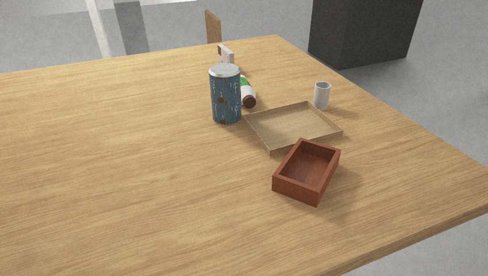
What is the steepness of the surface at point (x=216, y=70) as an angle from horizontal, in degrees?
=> 1
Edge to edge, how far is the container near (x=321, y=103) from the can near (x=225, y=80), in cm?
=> 17.6
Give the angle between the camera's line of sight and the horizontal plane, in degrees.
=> 36
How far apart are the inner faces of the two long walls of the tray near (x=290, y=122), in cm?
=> 13.5
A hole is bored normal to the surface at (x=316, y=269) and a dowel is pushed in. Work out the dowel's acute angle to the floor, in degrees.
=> 89
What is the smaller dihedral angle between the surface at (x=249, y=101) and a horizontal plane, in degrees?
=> 89
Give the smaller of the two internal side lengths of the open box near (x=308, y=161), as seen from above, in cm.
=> 6.4
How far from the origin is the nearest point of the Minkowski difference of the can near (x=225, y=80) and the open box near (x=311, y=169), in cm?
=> 15.8
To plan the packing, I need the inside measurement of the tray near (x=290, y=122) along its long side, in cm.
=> 16.5
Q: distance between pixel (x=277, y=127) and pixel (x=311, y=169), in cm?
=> 15.1
